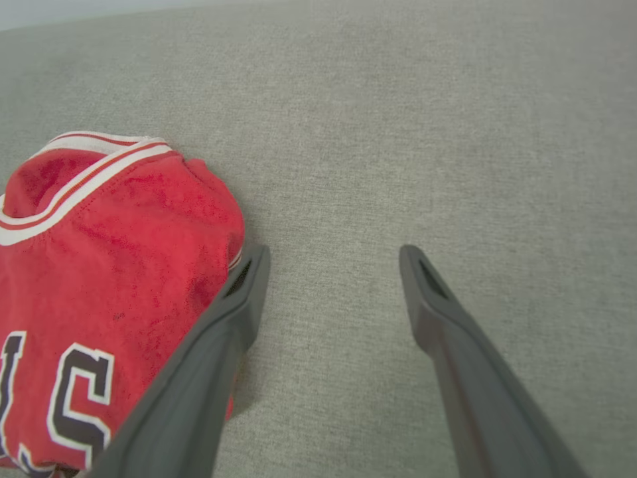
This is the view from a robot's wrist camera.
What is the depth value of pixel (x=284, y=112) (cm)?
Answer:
Approximately 24.5 centimeters.
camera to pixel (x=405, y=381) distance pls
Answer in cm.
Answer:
Approximately 16.4 centimeters.
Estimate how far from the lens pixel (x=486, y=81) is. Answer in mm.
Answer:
Approximately 232 millimeters.
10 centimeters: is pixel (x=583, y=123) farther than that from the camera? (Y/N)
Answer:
Y.
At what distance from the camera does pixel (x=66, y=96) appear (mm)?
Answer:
Approximately 304 millimeters.
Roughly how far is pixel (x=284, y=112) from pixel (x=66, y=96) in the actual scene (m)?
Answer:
Approximately 0.225 meters.
